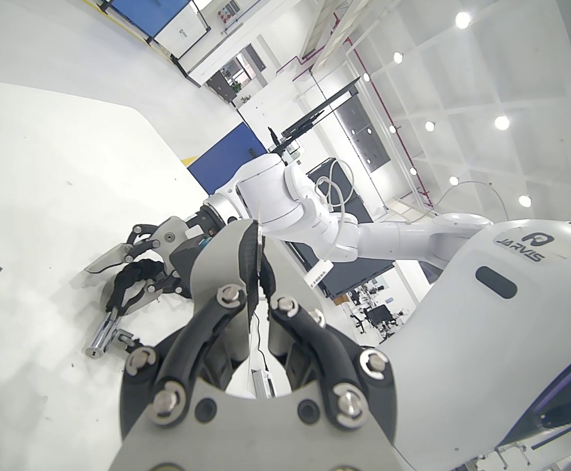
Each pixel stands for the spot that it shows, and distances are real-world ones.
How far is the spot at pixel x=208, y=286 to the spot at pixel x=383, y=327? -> 6.72 m
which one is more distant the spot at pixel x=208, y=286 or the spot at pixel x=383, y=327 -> the spot at pixel x=383, y=327
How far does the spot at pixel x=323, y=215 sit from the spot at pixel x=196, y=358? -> 0.35 m
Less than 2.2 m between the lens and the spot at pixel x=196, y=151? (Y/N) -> N
